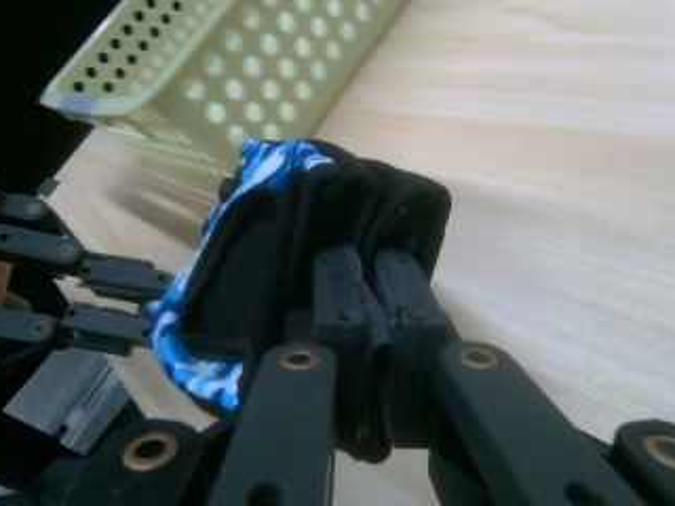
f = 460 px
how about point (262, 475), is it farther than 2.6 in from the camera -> no
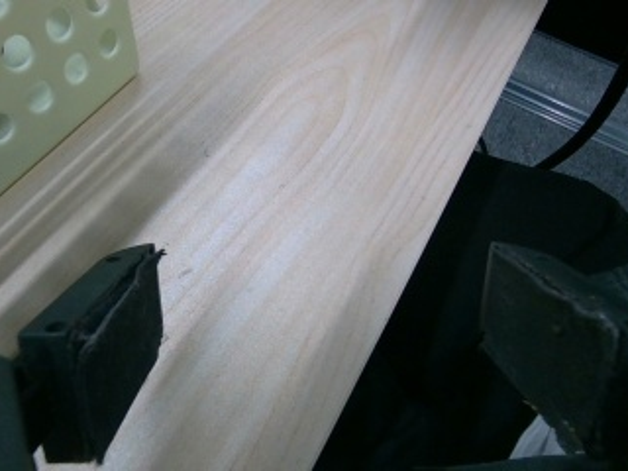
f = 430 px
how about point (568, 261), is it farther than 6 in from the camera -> yes
